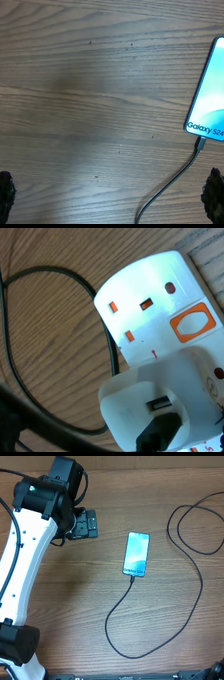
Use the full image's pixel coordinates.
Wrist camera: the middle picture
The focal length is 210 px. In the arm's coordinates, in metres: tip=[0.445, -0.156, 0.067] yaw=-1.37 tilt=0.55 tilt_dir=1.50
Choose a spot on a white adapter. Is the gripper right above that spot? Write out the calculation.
White adapter: pixel (159, 388)
Going straight down, the gripper lands at: (139, 402)
Offset right in the image ≈ 0.009 m
Offset up in the image ≈ 0.010 m
Image right, in the arm's axes = (cos(yaw), sin(yaw)) = (cos(-1.37), sin(-1.37)) = (0.199, -0.980)
Image up, in the arm's axes = (-sin(yaw), cos(yaw)) = (0.980, 0.199)
Move = offset right · image right + offset up · image up = 0.009 · (0.199, -0.980) + 0.010 · (0.980, 0.199) = (0.012, -0.007) m
Target = tip + move = (0.445, -0.156) + (0.012, -0.007) = (0.457, -0.163) m
Distance to move = √(0.012² + (-0.007)²) = 0.014 m
Lined up (within 0.02 m)? 0.014 < 0.02, so yes
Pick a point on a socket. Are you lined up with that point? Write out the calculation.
Socket: pixel (153, 296)
Going straight down, the gripper lands at: (139, 402)
Offset right in the image ≈ -0.009 m (as if seen from straight overhead; perspective puts the point's pixel right of the landing spot)
Offset up in the image ≈ 0.050 m
Image right, in the arm's axes = (cos(yaw), sin(yaw)) = (cos(-1.37), sin(-1.37)) = (0.199, -0.980)
Image up, in the arm's axes = (-sin(yaw), cos(yaw)) = (0.980, 0.199)
Move = offset right · image right + offset up · image up = -0.009 · (0.199, -0.980) + 0.050 · (0.980, 0.199) = (0.047, 0.019) m
Target = tip + move = (0.445, -0.156) + (0.047, 0.019) = (0.492, -0.137) m
Distance to move = √(0.047² + 0.019²) = 0.051 m
Lined up (within 0.02 m)? 0.051 ≥ 0.02, so no
